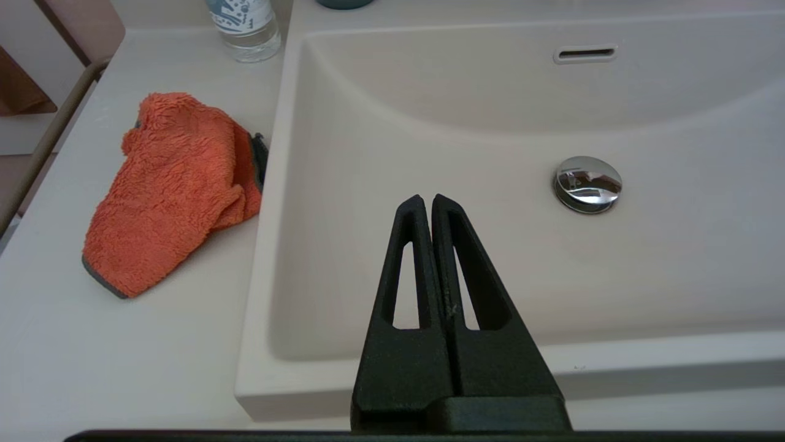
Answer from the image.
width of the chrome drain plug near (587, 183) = 0.067 m
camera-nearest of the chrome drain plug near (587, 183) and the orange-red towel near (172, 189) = the orange-red towel
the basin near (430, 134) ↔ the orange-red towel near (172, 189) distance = 0.277 m
